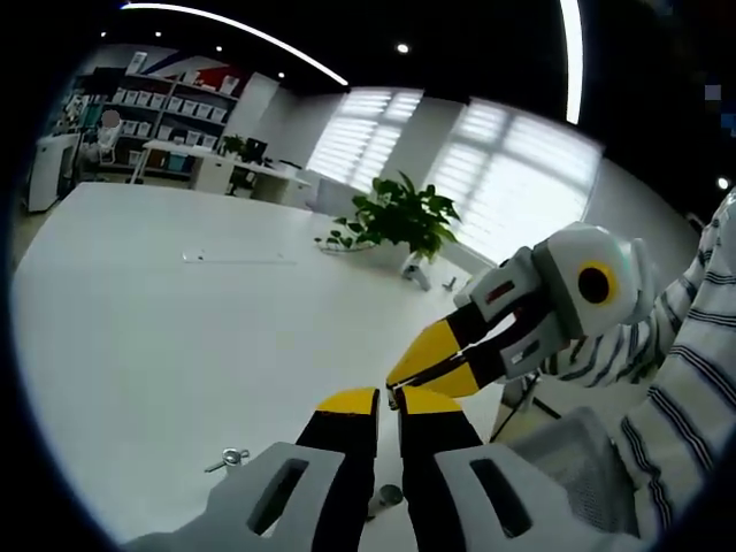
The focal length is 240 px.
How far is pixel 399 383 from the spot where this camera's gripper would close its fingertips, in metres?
0.016

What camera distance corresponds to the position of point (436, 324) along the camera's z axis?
0.135 metres

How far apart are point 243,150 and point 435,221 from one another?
118.54 inches

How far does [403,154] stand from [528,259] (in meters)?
3.052

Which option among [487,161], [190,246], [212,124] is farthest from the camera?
[212,124]

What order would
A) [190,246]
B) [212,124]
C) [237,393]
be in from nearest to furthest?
1. [237,393]
2. [190,246]
3. [212,124]

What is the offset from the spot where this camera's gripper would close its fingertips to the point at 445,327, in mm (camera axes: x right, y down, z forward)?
(31, -32, 19)

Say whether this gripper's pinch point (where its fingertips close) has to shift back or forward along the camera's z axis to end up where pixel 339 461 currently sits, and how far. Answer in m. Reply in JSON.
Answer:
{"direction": "back", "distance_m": 0.062}

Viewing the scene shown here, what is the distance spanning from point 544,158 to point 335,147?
3087mm

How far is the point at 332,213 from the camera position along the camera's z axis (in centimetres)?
142.7

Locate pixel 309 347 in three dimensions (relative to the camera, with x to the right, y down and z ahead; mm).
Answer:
(-111, 99, 340)

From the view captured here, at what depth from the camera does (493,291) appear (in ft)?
0.476

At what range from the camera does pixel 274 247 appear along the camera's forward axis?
1.995 ft

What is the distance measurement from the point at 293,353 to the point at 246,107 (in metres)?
5.447

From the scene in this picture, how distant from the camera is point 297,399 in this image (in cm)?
24.6

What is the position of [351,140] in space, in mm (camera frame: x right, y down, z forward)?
(-522, -2186, 3318)

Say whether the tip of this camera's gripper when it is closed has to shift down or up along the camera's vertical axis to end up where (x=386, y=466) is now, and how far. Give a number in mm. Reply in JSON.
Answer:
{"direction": "down", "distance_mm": 145}

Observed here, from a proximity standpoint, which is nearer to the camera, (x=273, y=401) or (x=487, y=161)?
(x=273, y=401)

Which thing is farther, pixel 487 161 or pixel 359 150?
pixel 359 150

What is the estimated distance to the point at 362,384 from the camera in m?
0.323

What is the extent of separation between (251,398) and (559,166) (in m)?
2.851

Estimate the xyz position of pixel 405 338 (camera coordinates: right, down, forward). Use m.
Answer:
(0.043, 0.120, 0.501)

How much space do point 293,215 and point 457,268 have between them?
1.292 meters

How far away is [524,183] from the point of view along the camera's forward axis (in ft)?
6.748

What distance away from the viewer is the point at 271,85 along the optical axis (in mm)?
3504

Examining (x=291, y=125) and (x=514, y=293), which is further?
(x=291, y=125)

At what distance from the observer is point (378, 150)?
3.058 m
